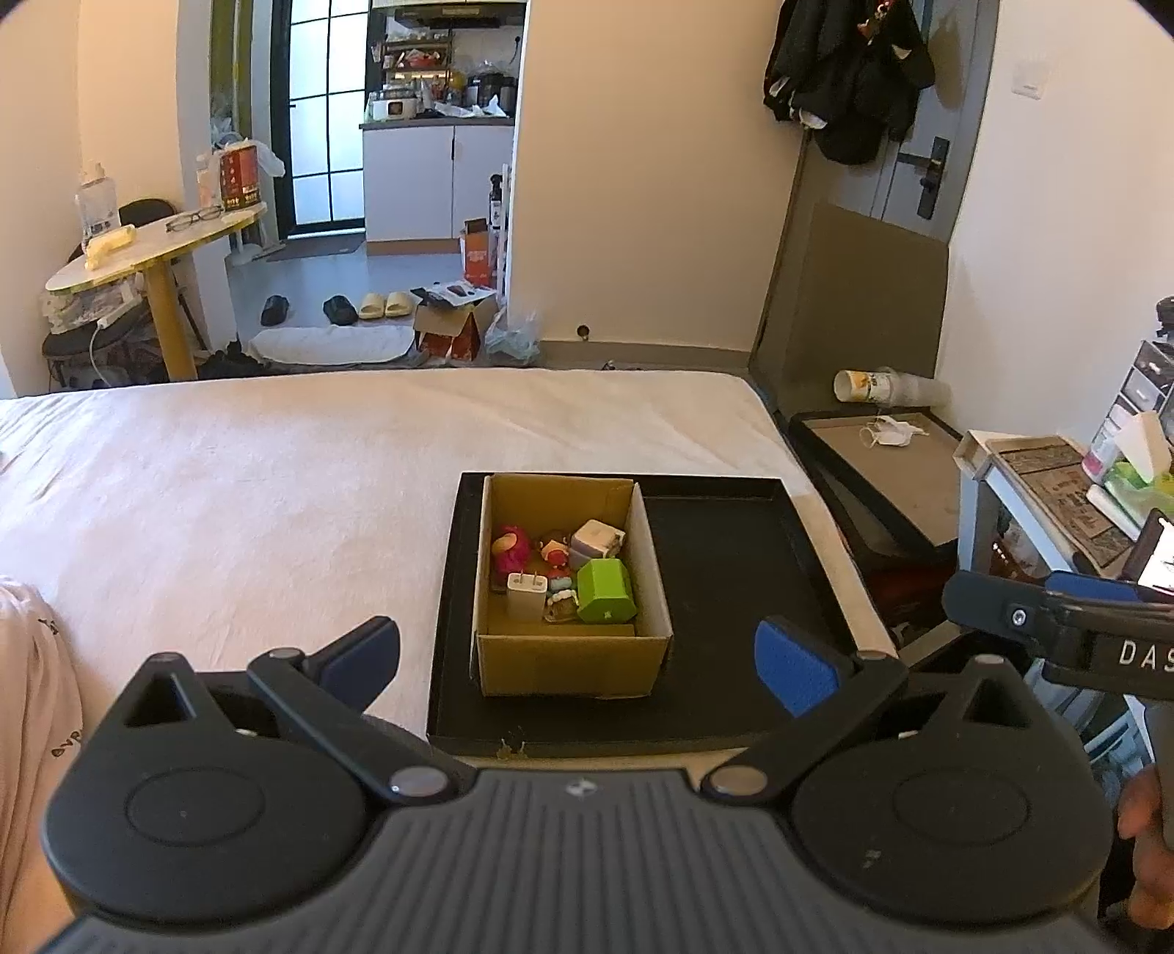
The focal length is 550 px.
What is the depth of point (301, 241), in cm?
282.1
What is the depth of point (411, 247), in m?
2.641
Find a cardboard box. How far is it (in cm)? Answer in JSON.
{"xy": [515, 657], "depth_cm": 39.5}
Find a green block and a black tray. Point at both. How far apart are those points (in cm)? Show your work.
Green block: pixel (605, 588), depth ≈ 48.7 cm
Black tray: pixel (735, 555), depth ≈ 61.0 cm
Gap across the image ≈ 15.6 cm
Depth gap = 61.0 - 48.7 = 12.3 cm
Distance = √(gap across the image² + depth gap²) = √(15.6² + 12.3²) = 19.9 cm
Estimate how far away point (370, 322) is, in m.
2.002
